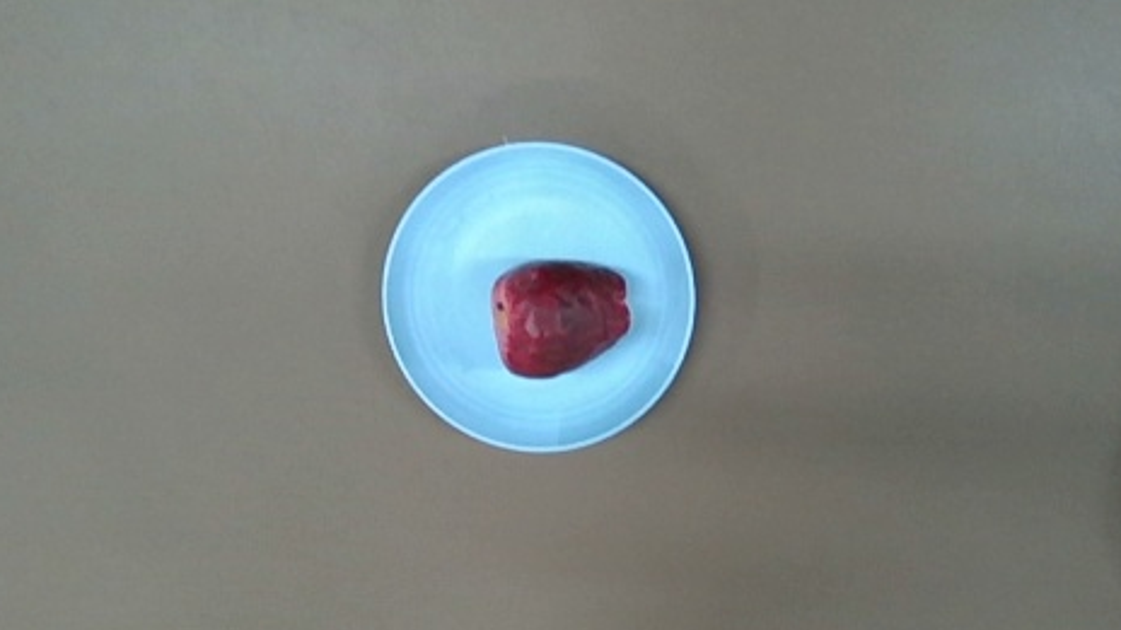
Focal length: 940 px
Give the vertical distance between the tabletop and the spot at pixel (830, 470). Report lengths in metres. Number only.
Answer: 0.000
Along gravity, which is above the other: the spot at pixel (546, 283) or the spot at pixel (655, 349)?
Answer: spot at pixel (546, 283)
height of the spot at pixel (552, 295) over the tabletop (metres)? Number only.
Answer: 0.071
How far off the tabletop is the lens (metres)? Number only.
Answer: 0.612
